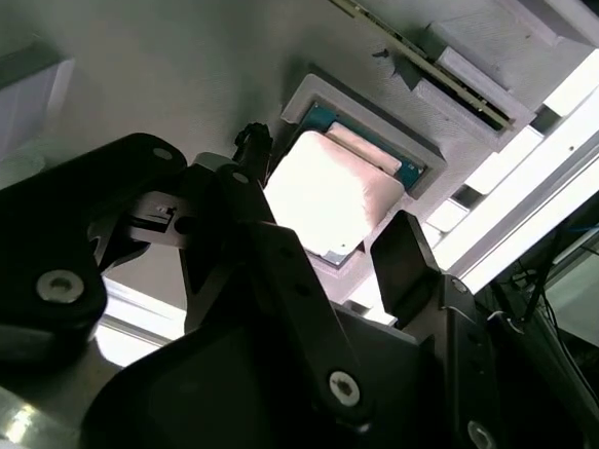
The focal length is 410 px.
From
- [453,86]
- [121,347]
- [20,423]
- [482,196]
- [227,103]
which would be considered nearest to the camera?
[20,423]

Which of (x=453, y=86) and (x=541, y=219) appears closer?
(x=453, y=86)

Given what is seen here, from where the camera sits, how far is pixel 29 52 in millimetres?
129

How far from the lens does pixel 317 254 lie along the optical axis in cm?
16.3

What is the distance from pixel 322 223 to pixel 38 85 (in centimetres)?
10.3

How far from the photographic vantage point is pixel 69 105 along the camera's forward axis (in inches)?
5.66

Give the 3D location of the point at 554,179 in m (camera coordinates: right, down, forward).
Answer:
(0.103, -0.018, 0.161)

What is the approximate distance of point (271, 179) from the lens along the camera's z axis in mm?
141

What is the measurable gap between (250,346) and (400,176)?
3.50 inches

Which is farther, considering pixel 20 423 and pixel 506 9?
pixel 506 9

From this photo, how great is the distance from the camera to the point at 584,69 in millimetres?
136

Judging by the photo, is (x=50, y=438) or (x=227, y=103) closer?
(x=50, y=438)

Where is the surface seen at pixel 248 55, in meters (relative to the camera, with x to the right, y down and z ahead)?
(-0.017, -0.056, 0.133)

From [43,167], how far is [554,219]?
0.211 metres

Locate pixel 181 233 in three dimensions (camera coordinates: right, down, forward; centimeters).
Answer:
(-3.2, 0.2, 11.2)

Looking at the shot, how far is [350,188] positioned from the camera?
14.2 cm

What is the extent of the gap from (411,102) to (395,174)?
25mm

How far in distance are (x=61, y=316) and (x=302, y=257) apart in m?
0.048

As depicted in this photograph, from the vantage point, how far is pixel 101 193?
0.284 ft

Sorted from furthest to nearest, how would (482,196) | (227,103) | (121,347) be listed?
(121,347) → (482,196) → (227,103)

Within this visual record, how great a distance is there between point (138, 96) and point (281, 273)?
0.314 ft

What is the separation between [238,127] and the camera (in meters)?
0.148

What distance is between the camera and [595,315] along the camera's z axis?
122.0cm
